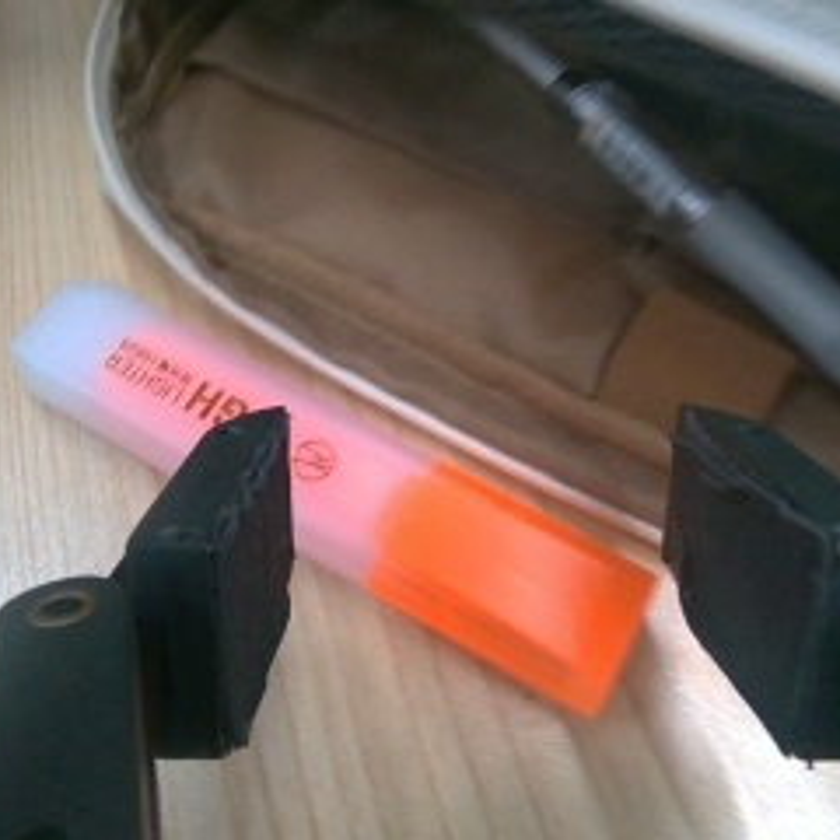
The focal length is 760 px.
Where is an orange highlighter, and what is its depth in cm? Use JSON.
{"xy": [456, 551], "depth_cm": 11.8}
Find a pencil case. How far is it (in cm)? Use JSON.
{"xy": [351, 183], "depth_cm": 15.3}
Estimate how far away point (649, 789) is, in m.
0.11
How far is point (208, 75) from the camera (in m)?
0.17
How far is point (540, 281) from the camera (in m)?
0.14
